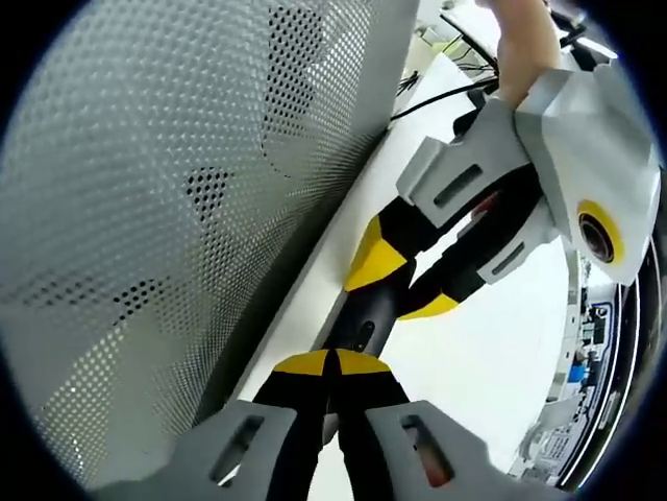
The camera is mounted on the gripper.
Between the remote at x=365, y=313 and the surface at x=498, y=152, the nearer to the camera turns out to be the surface at x=498, y=152.
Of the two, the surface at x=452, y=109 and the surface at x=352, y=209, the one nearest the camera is the surface at x=352, y=209.
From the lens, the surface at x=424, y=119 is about 22 centimeters away.
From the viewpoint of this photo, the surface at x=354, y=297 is 14 centimeters away.
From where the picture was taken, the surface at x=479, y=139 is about 6 centimeters away.
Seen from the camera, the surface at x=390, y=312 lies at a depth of 14 centimeters.
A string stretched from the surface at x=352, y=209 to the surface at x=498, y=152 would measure 11 centimeters.
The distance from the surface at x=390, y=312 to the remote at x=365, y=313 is 2 centimeters.
